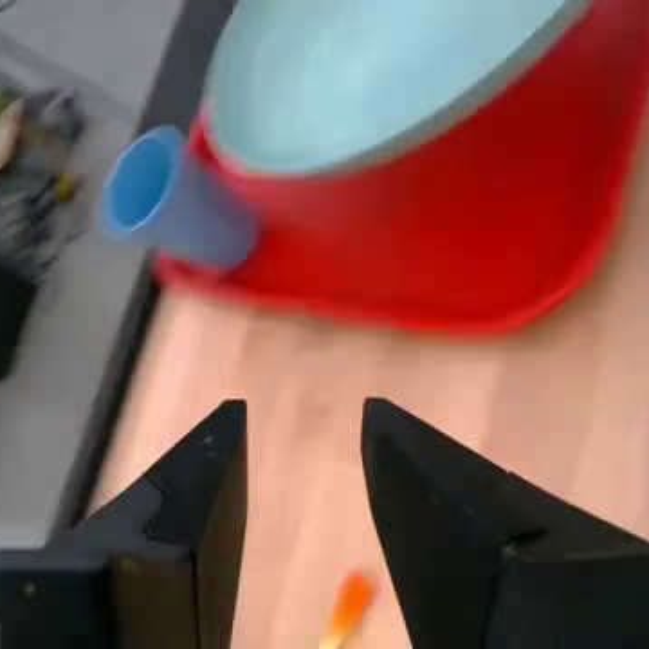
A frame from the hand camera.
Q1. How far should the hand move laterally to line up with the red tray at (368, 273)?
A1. Right: 0.065 meters

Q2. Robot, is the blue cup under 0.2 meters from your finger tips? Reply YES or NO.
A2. NO

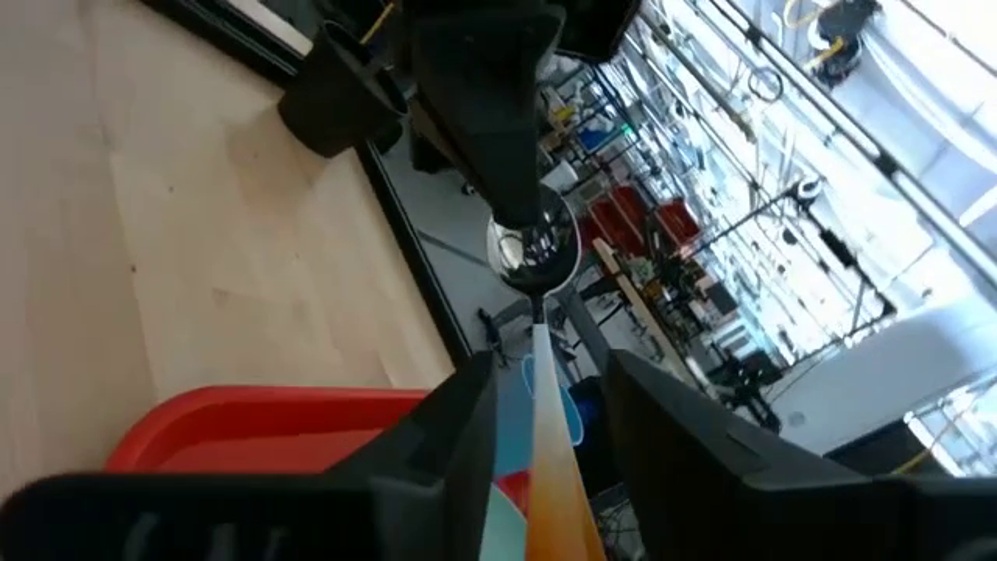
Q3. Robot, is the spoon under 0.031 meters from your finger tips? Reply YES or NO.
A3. NO

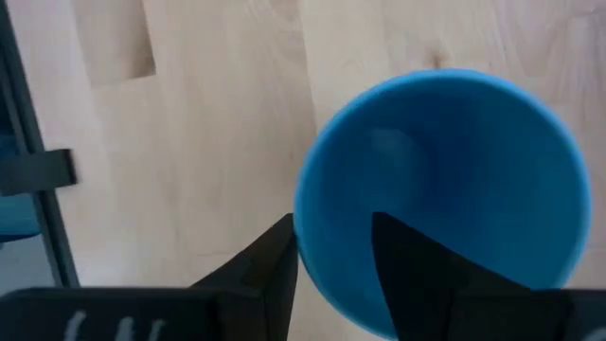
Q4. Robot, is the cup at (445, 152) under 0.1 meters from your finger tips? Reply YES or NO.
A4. YES

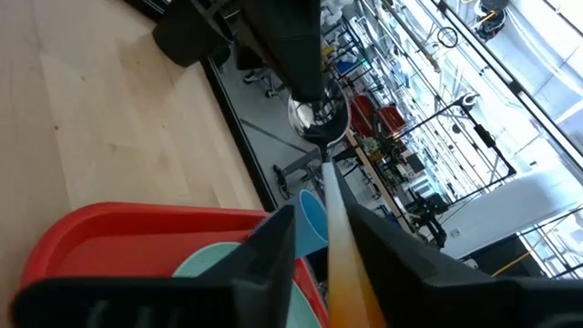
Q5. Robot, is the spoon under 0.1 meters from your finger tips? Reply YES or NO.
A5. YES

